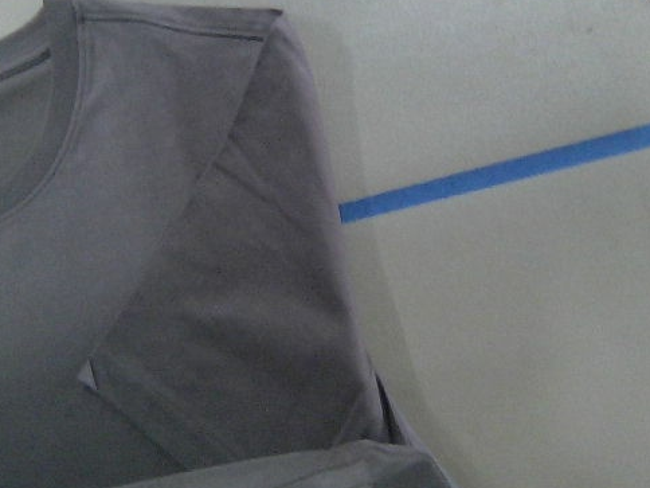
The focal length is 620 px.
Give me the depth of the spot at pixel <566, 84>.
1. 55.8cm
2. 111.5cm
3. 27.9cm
3
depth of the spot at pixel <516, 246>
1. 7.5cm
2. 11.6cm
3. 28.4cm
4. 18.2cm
3
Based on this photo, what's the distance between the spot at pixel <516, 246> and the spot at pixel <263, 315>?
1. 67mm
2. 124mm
2
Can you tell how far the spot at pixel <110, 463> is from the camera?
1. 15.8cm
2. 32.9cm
2
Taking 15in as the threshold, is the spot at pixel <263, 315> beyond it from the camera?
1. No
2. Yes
1
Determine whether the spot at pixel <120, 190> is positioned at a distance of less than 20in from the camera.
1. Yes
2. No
1
